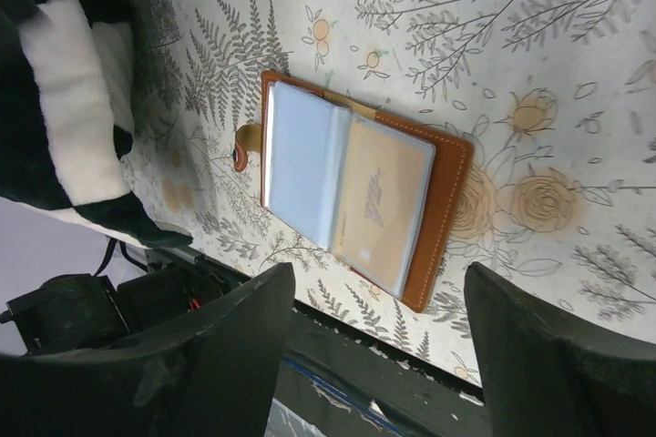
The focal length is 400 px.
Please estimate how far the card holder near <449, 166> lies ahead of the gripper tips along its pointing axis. Close to 2.5 in.
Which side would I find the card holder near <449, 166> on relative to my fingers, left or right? Right, judging by the image.
